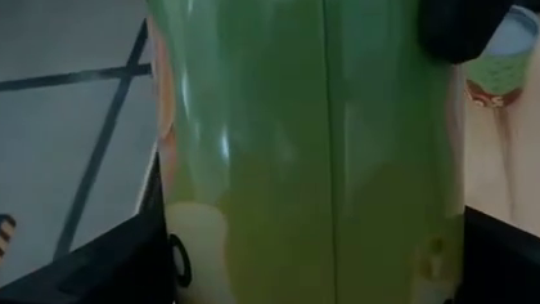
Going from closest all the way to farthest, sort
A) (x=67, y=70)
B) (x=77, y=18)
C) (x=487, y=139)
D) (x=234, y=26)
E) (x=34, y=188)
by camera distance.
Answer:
(x=234, y=26), (x=487, y=139), (x=34, y=188), (x=67, y=70), (x=77, y=18)

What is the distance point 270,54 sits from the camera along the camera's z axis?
0.206ft

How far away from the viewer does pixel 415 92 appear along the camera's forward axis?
65mm

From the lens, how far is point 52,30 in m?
2.460

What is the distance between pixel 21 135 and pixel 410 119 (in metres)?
2.374

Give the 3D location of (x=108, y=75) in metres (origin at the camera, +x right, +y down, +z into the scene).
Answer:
(-0.801, -0.381, 2.089)

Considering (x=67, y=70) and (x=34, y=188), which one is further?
(x=67, y=70)

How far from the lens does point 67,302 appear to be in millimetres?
57

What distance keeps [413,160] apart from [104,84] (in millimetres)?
2186

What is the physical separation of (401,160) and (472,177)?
38.7cm

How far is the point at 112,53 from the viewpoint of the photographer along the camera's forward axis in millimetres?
2157

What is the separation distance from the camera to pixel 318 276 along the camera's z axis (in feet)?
0.228

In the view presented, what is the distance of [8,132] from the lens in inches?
83.70

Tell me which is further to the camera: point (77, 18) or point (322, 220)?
point (77, 18)

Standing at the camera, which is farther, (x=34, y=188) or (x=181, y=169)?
(x=34, y=188)

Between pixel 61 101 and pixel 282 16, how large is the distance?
7.585 ft

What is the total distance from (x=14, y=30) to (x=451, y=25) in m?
3.100

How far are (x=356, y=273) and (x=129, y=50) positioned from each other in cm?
224.6

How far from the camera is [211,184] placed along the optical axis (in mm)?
70

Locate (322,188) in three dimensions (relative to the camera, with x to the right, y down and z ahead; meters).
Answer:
(0.008, 0.006, 0.066)

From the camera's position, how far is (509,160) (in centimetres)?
40.4

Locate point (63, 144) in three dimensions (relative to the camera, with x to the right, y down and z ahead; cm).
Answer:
(-95.7, -3.3, 195.3)

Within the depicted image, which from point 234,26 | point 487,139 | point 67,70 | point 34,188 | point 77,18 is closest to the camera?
point 234,26
